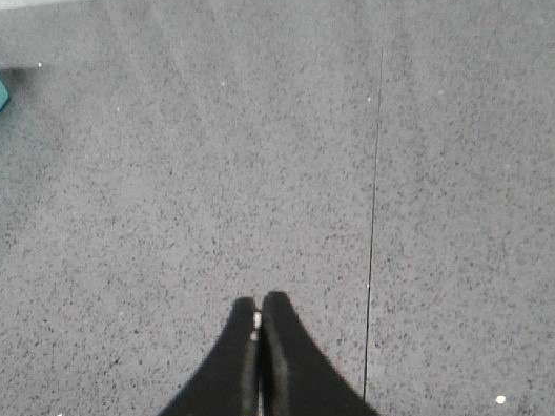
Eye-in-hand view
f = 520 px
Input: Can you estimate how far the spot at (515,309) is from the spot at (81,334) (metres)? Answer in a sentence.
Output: The actual distance between the spot at (81,334) and the spot at (515,309) is close to 0.290 metres.
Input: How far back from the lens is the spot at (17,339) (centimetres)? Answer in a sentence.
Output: The estimated depth of the spot at (17,339) from the camera is 38.1 centimetres.
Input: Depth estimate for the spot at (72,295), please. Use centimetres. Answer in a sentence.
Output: From where the picture was taken, the spot at (72,295) is about 39.5 centimetres away.
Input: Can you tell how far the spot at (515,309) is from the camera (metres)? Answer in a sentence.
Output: The spot at (515,309) lies at roughly 0.320 metres from the camera.
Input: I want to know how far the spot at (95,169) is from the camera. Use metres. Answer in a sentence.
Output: The spot at (95,169) appears at a camera distance of 0.480 metres.
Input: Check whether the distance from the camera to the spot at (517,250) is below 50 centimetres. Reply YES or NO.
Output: YES
